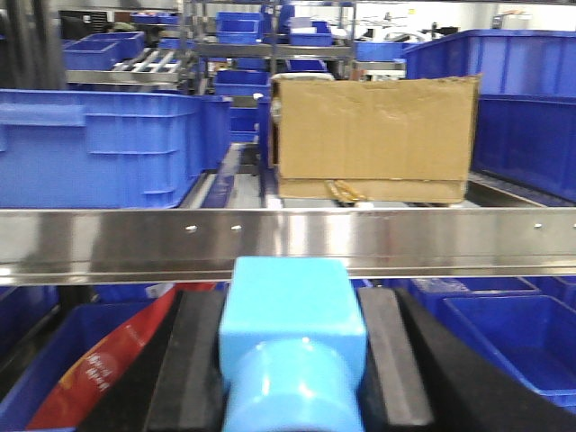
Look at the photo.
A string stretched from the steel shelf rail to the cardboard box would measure 23.2 cm.
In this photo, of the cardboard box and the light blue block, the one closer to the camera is the light blue block.
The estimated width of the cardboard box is 18.7 cm.
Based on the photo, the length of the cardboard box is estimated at 34.4 cm.
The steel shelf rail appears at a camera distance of 60.6 cm.
